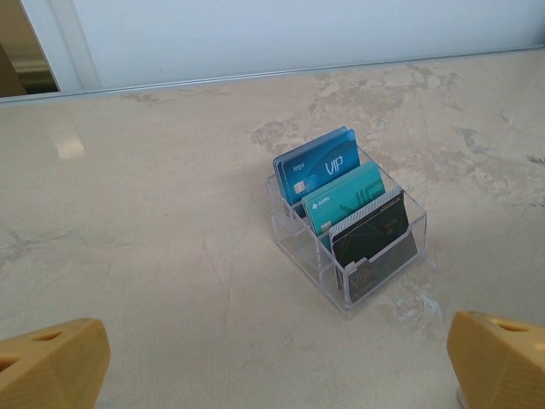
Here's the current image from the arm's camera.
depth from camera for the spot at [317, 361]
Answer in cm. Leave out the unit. 25.3
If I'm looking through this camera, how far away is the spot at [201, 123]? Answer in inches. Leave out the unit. 17.6
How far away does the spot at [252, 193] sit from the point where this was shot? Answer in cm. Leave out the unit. 36.6
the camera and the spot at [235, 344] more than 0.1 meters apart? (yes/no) yes
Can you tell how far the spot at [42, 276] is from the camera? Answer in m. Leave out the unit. 0.289
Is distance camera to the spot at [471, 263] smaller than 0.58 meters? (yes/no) yes
